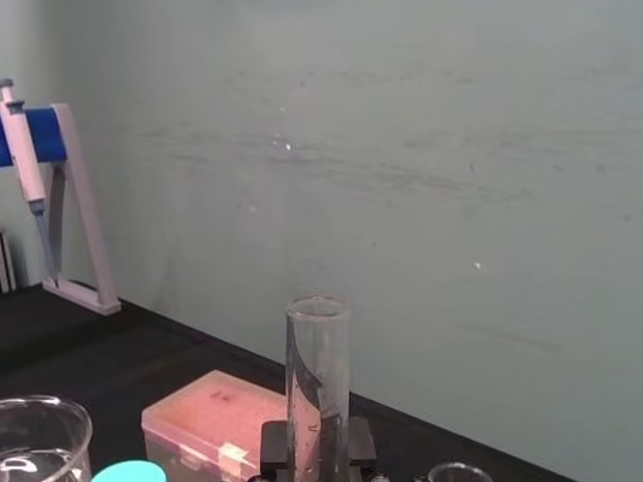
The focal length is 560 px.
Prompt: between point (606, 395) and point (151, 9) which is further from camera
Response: point (151, 9)

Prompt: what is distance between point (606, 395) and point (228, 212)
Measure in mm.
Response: 659 mm

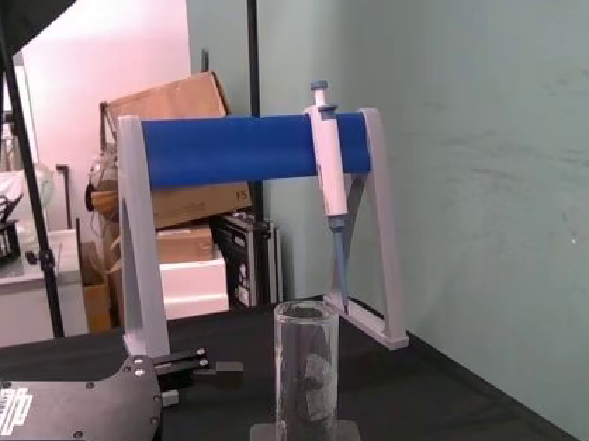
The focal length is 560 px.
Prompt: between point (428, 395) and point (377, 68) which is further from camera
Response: point (377, 68)

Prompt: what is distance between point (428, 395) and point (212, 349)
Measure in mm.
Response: 260 mm

